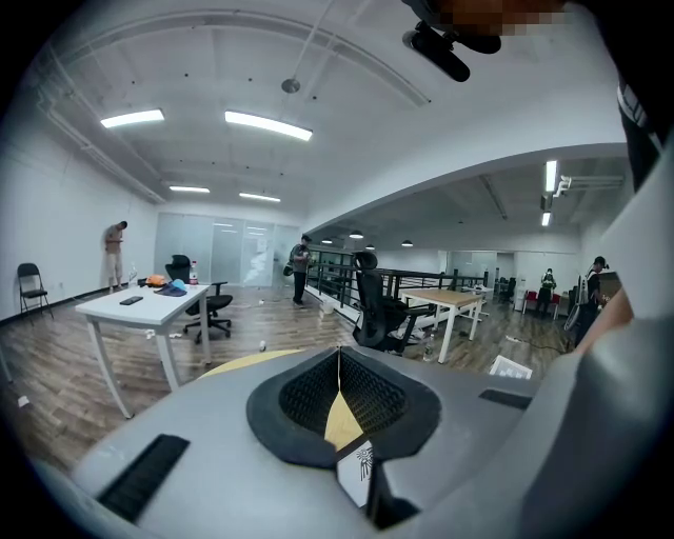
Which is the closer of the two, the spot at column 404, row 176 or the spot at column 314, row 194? The spot at column 404, row 176
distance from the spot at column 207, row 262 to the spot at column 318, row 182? 465cm
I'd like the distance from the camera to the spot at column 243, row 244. 512cm
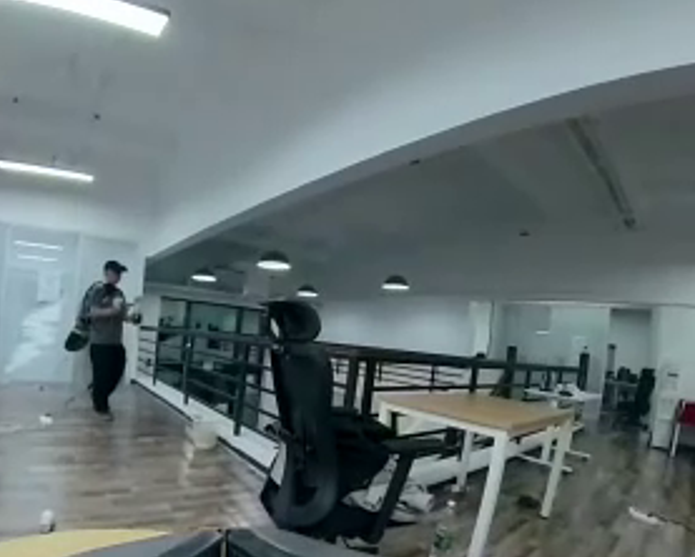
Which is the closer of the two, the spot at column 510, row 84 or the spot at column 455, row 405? The spot at column 510, row 84
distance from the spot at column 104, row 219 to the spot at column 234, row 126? 304cm
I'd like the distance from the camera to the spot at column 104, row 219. 517cm
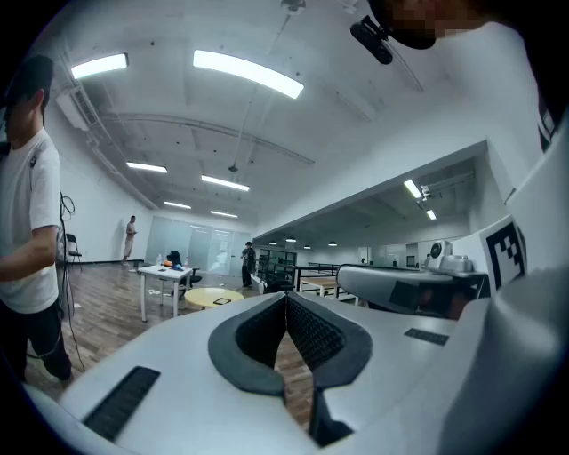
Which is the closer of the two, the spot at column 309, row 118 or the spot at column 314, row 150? The spot at column 309, row 118
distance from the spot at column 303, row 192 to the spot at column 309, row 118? 165cm
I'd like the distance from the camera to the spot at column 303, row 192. 325cm
